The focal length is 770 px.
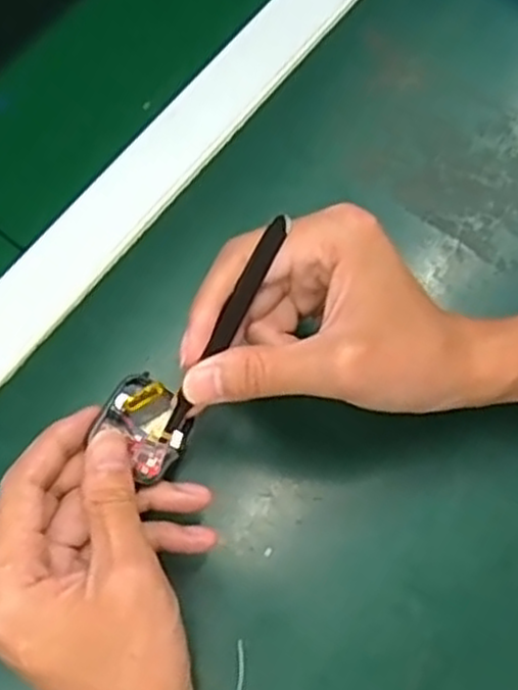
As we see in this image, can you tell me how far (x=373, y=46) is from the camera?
484 millimetres

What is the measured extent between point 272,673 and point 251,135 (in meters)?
0.286

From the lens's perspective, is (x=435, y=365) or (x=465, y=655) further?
(x=465, y=655)

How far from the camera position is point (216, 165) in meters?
0.439

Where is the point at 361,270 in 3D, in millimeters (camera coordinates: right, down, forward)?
(41, -29, 312)

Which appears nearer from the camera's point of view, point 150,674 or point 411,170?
point 150,674

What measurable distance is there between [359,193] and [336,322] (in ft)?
0.499

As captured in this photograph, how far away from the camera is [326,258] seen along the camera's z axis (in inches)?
12.34

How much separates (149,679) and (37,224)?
10.11 inches

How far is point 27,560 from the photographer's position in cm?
28.4

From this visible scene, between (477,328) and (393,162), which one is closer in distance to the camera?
(477,328)

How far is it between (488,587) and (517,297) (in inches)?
6.17

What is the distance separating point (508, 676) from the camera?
14.22 inches

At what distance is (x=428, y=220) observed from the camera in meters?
0.440

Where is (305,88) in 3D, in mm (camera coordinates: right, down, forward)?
(27, -151, 461)

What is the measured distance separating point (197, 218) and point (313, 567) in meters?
0.196

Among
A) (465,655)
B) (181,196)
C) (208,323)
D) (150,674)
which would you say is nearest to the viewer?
(150,674)

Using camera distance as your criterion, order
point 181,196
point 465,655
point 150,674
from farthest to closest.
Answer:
1. point 181,196
2. point 465,655
3. point 150,674

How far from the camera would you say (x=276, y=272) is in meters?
0.319

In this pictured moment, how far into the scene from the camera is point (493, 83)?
1.565ft

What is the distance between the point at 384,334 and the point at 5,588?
0.172 m

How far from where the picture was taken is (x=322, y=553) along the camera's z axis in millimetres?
372

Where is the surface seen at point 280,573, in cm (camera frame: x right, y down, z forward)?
(1.0, 10.9, 36.6)
